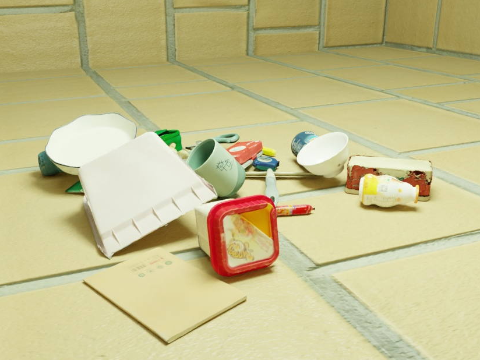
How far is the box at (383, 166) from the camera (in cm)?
111.5
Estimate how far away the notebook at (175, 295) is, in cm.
78.1
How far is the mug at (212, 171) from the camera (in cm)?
109.2
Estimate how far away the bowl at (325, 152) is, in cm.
116.6
